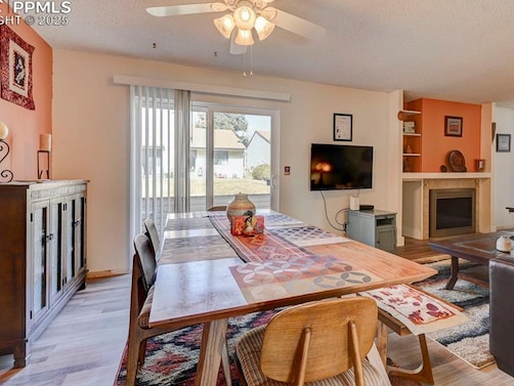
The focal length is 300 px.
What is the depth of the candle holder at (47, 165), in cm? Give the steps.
Edge pixels: (41, 150), (41, 179)
Physical size ≈ 28.5 cm
Size in pixels = 179 - 150 = 29 px
Depth = focal length · physical size / size in pixels = 300 · 28.5 / 29 = 294.8 cm
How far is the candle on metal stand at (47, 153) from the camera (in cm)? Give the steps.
Edge pixels: (43, 133), (42, 178)
Physical size ≈ 39.9 cm
Size in pixels = √((43 - 42)² + (178 - 133)²) = 45 px
Depth = focal length · physical size / size in pixels = 300 · 39.9 / 45 = 266.0 cm
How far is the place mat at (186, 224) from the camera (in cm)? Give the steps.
Edge pixels: (166, 224), (211, 223)
Physical size ≈ 34.1 cm
Size in pixels = √((211 - 166)² + (224 - 223)²) = 45 px
Depth = focal length · physical size / size in pixels = 300 · 34.1 / 45 = 227.3 cm
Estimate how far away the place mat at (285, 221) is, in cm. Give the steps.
Edge pixels: (265, 226), (306, 223)
Physical size ≈ 31.9 cm
Size in pixels = √((306 - 265)² + (226 - 223)²) = 41 px
Depth = focal length · physical size / size in pixels = 300 · 31.9 / 41 = 233.4 cm
